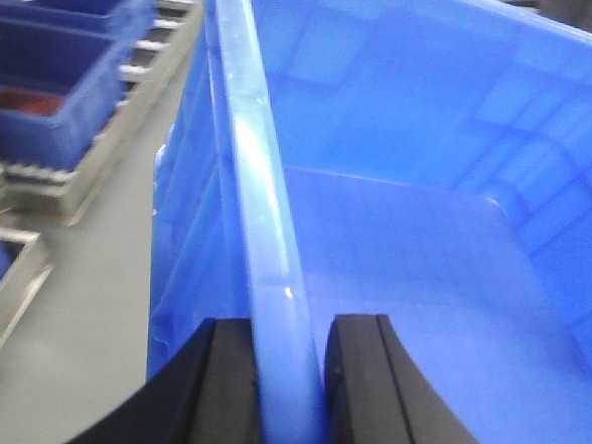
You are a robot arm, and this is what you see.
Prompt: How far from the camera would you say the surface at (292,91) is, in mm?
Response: 318 mm.

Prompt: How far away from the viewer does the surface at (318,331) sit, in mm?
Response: About 348 mm from the camera.

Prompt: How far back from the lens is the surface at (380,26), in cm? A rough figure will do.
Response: Estimated at 29 cm.

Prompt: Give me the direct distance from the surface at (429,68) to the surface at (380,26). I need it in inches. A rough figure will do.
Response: Close to 2 in.

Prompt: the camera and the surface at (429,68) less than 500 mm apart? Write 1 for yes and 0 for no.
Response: 1

